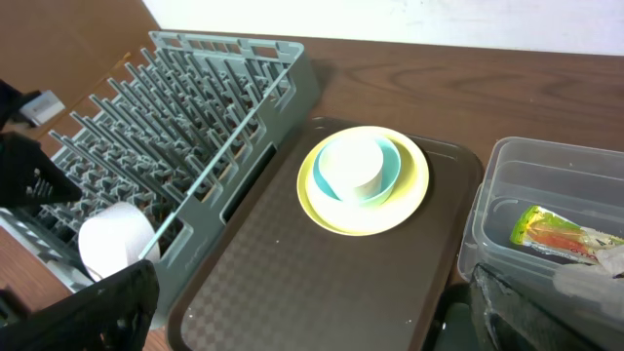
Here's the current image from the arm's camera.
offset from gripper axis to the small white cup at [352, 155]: Right 0.050 m, down 0.066 m.
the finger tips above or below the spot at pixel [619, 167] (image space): Below.
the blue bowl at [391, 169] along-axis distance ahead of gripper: 0.300 m.
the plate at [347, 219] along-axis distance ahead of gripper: 0.291 m.
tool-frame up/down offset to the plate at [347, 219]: Down 0.162 m.
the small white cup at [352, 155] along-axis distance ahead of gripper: 0.284 m.
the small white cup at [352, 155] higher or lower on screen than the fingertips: Higher.
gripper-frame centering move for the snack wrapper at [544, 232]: Right 0.250 m, down 0.125 m.
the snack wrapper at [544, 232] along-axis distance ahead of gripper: 0.209 m.
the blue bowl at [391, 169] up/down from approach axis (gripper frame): Down 0.091 m.
